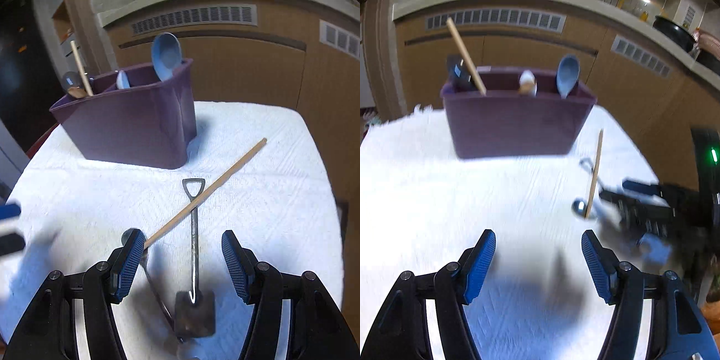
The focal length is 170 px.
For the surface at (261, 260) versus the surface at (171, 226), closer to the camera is the surface at (261, 260).
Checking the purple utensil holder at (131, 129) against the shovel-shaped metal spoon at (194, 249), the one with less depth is the shovel-shaped metal spoon.
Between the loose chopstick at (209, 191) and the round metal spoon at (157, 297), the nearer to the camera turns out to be the round metal spoon.
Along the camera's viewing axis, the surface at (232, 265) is 89 mm out.
